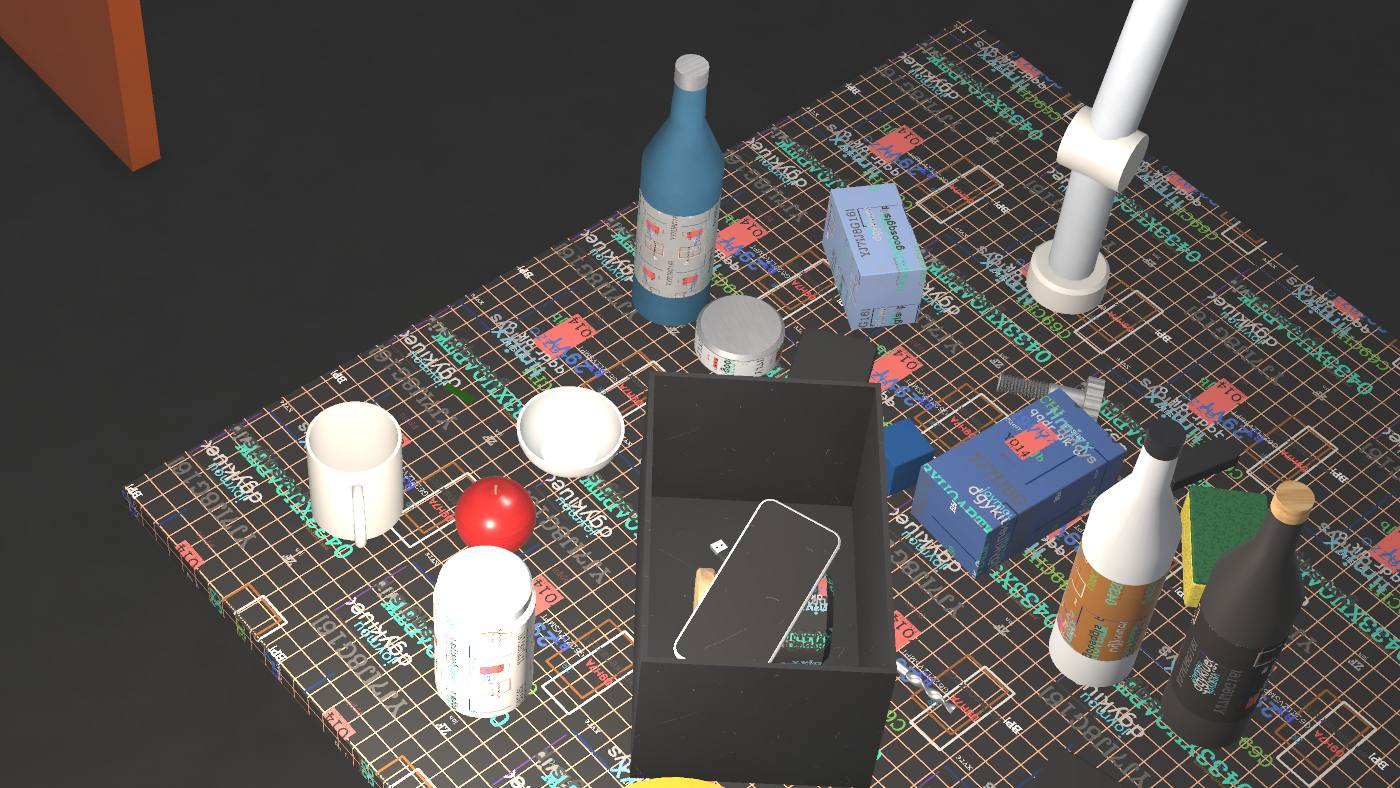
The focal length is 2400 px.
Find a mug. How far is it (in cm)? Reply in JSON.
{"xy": [355, 449], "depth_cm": 215.8}
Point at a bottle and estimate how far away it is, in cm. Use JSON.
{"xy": [679, 206], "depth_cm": 220.0}
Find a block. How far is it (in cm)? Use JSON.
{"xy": [1203, 462], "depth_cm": 224.1}
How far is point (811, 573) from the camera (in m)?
2.013
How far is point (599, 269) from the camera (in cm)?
236.6
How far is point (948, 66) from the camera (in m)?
2.600
